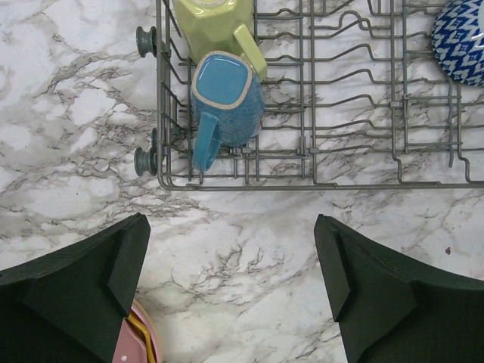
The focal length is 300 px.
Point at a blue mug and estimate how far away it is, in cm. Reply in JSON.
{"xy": [228, 97], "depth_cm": 25.8}
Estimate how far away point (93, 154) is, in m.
0.374
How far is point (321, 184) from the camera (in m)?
0.375
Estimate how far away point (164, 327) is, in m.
0.378
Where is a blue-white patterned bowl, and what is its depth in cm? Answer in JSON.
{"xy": [457, 32], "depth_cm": 33.6}
